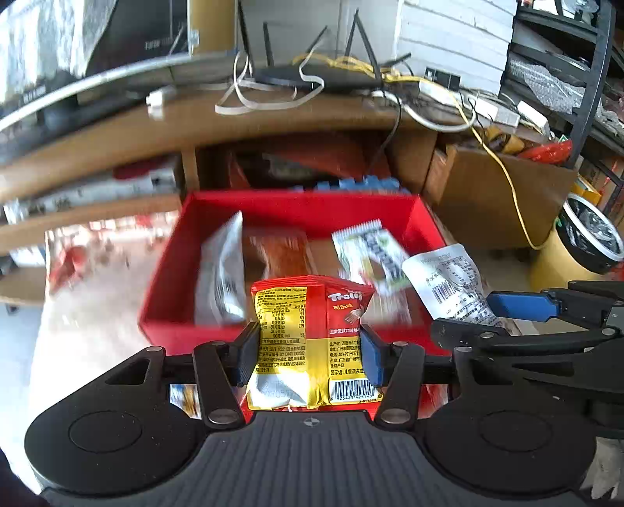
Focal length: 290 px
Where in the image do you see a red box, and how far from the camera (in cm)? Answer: (163, 273), 24.6 cm
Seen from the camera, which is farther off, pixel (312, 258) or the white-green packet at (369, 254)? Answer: Pixel (312, 258).
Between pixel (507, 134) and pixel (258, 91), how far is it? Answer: 46.1 cm.
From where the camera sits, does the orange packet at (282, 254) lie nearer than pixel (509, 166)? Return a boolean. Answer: True
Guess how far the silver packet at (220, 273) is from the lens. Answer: 26.9 cm.
